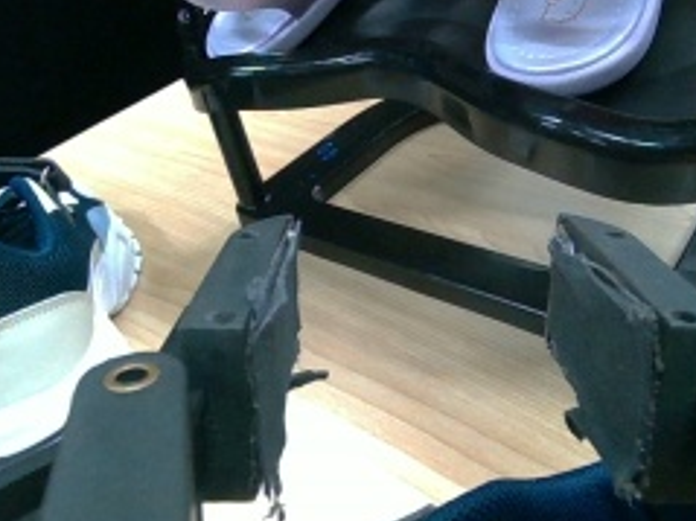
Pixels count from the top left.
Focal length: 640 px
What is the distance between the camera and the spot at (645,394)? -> It's about 2.9 inches away.
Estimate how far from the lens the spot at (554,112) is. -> Somewhere near 7.2 inches.
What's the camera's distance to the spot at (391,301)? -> That's 11.6 inches.
